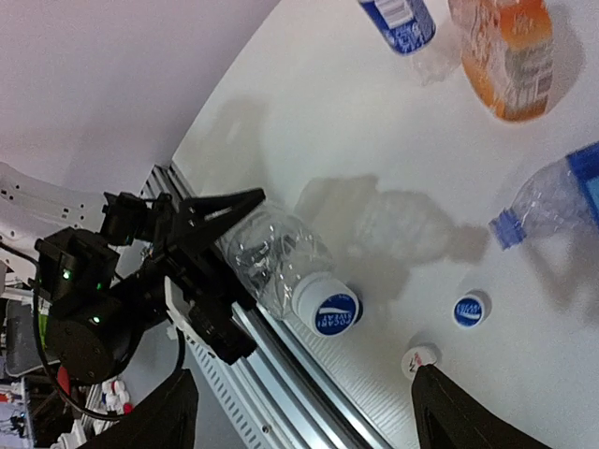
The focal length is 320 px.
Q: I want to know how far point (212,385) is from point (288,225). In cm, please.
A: ~30 cm
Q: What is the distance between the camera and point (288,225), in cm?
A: ~26 cm
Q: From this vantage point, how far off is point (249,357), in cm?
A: ~38 cm
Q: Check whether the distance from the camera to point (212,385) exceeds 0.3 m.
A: Yes
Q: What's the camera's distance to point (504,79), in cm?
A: ~20 cm
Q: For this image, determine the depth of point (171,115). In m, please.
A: ~0.67 m
